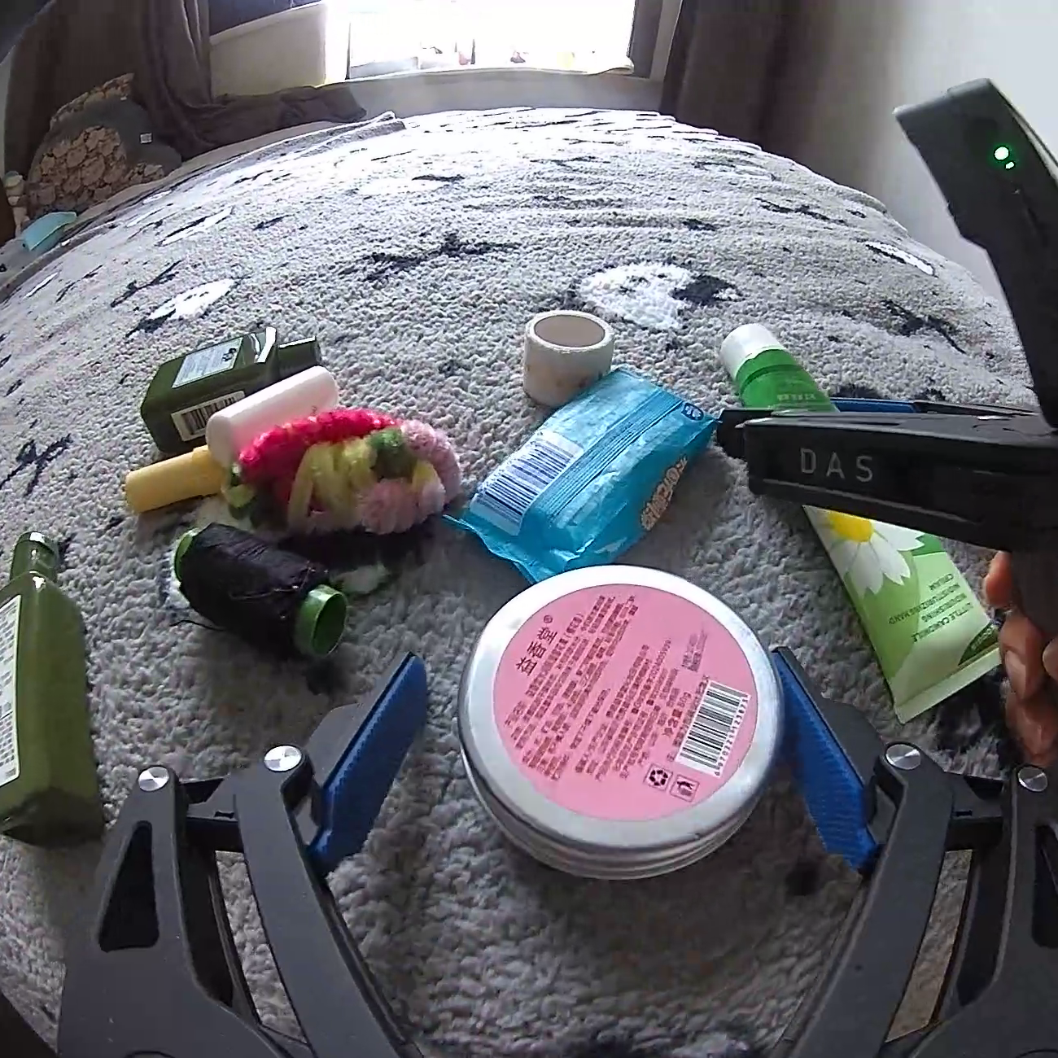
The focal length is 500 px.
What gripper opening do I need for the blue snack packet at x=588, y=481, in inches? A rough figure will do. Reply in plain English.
The real width of the blue snack packet at x=588, y=481 is roughly 2 in.
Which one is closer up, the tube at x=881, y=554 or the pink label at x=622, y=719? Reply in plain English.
Looking at the tube at x=881, y=554 and the pink label at x=622, y=719, the camera sits closer to the pink label.
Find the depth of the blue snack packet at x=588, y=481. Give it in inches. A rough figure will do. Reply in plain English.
The distance between the lens and the blue snack packet at x=588, y=481 is 6 in.
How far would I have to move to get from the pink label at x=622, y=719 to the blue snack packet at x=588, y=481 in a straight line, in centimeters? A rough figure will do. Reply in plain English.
A straight line from the pink label at x=622, y=719 to the blue snack packet at x=588, y=481 would be 7 cm long.
